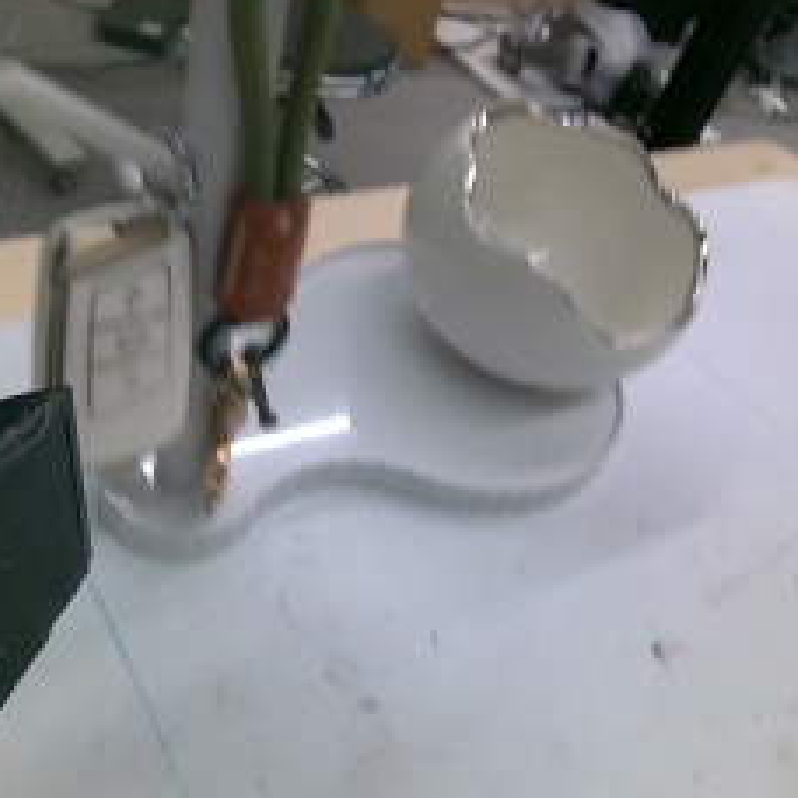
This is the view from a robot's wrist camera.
- distance camera to the white car key fob (inches): 7.0
- the white car key fob size along longest axis (inches): 2.6
- the white car key fob width, estimated (inches): 1.5
